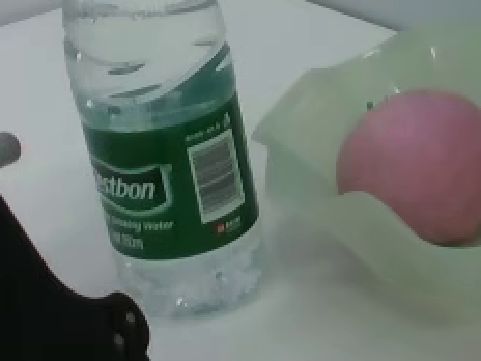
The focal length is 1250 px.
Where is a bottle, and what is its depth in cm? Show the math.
Position in the image: (150, 65)
Endpoints: (75, 97), (231, 63)
Apparent size = √((231 - 75)² + (97 - 63)²) = 160 px
Real size ≈ 5.8 cm
Distance from the camera = focal length × real size / apparent size = 1250 × 5.8 / 160 = 45.3 cm
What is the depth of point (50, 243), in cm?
56.6
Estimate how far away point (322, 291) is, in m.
0.494
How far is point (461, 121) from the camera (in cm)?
48.5
